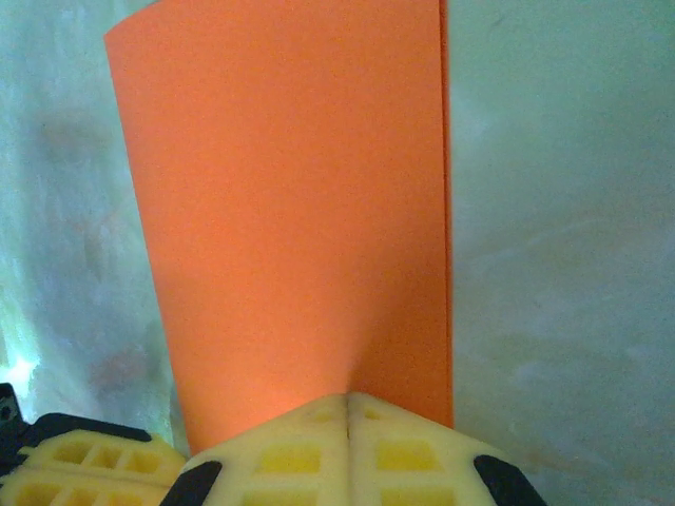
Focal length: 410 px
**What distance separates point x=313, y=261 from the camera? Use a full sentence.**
The distance from the camera to point x=313, y=261 is 9.1 centimetres.

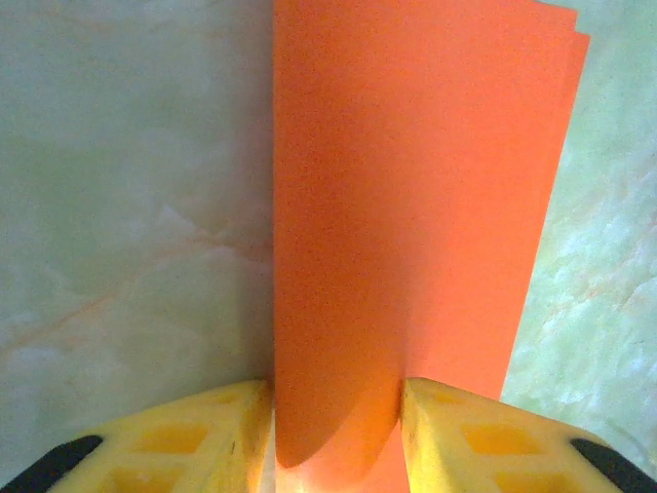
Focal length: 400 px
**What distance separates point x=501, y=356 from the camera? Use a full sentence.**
The distance from the camera to point x=501, y=356 is 13.3 centimetres.

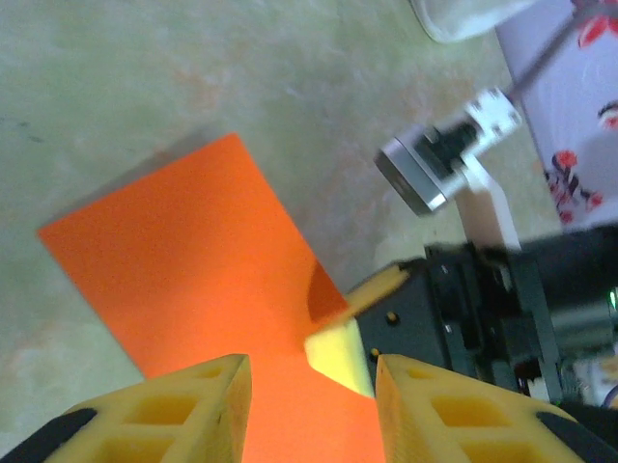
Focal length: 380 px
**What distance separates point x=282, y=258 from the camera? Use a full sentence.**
The distance from the camera to point x=282, y=258 is 20.3 centimetres.

